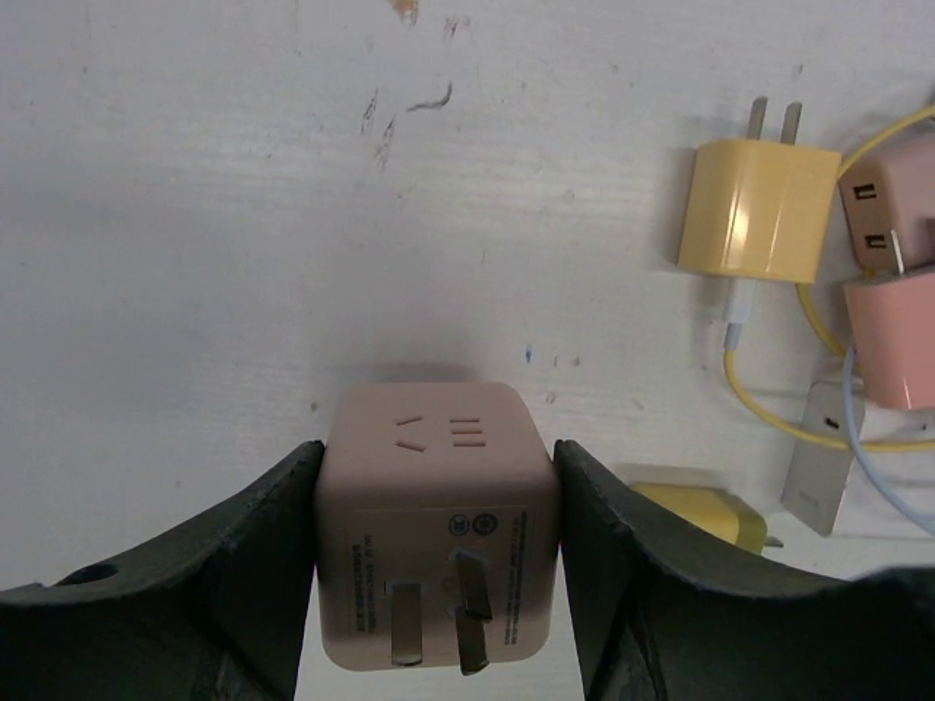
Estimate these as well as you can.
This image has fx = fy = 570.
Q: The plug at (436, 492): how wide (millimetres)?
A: 53 mm
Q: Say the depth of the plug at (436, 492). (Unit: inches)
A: 4.8 in
